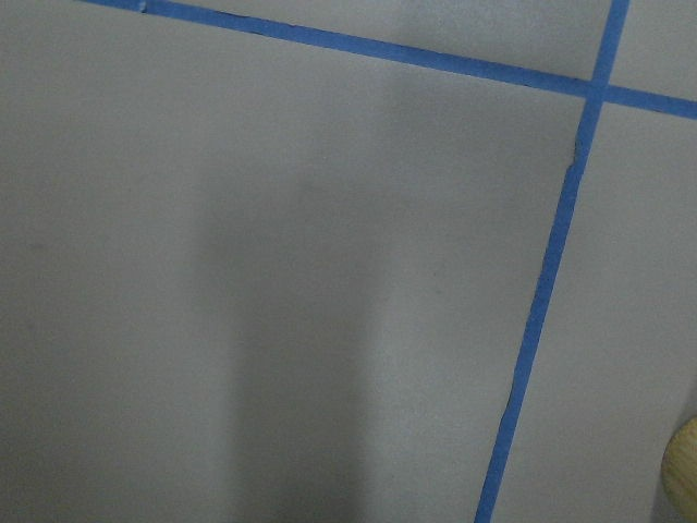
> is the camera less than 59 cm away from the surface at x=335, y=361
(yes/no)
yes
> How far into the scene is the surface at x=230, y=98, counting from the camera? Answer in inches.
12.6 in
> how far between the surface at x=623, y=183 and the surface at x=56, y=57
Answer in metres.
0.368 m
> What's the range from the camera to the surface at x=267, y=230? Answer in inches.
12.7 in
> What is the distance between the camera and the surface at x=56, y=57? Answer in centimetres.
33.0 cm
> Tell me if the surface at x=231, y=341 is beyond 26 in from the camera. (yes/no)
no
